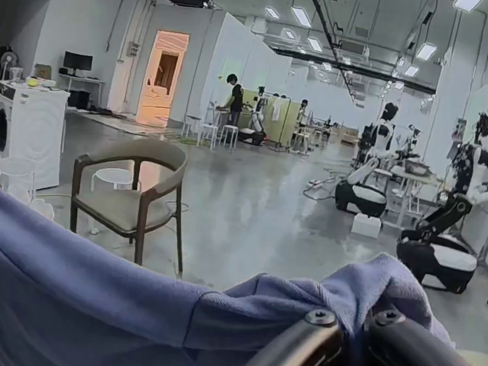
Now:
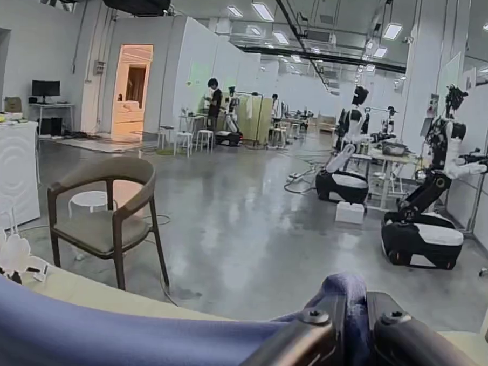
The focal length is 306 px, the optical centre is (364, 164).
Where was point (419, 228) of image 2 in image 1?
[435, 249]
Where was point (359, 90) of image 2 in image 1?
[390, 106]
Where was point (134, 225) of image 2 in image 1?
[158, 208]
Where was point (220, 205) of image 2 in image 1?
[236, 201]
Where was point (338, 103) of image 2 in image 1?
[363, 116]
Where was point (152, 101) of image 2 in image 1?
[181, 90]
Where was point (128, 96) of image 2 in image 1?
[157, 82]
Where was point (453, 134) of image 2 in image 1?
[480, 160]
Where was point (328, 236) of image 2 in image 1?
[342, 246]
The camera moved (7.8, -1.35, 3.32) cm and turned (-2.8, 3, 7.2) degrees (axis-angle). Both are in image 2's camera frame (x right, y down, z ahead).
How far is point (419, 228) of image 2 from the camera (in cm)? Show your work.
Match in image 1: (435, 249)
Lens distortion: small
Without the rotation = (435, 249) rotated by (2.8, -3, -7.2) degrees = (427, 224)
Shift in x = 427 - 419 = 8 px, too small to triangulate
Depth ≈ 247.6 cm
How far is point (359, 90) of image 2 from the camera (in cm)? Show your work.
Match in image 1: (390, 106)
Lens distortion: small
Without the rotation = (390, 106) rotated by (2.8, -3, -7.2) degrees = (366, 89)
Shift in x = 366 - 359 = 7 px, too small to triangulate
Depth ≈ 406.8 cm
